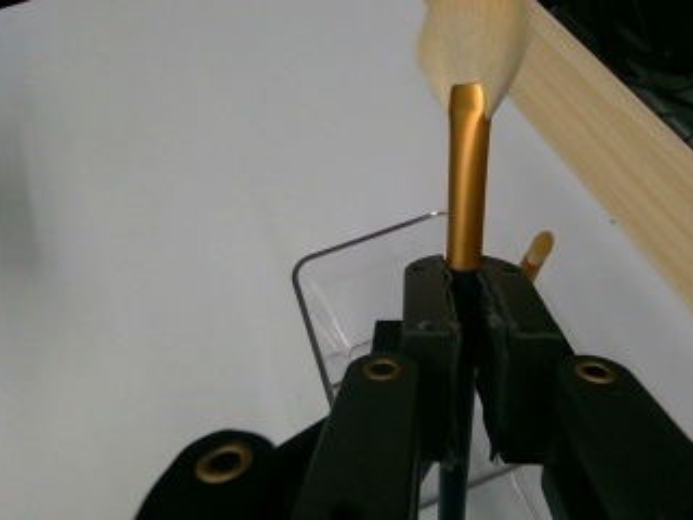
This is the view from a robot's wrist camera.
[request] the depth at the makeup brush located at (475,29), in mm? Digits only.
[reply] 87
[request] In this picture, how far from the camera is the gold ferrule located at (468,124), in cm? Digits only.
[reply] 9.0
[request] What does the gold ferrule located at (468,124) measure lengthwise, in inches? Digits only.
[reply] 1.4
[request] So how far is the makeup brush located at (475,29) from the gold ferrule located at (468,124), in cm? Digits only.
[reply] 1.7
